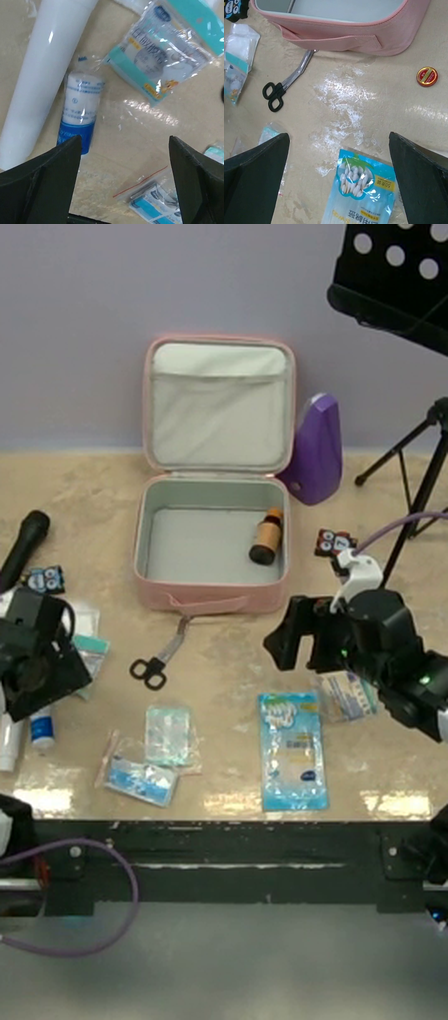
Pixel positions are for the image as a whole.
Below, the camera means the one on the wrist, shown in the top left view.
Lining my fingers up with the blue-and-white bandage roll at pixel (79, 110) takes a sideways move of 0.041 metres to the left.
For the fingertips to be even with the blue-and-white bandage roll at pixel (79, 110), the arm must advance 0.030 metres.
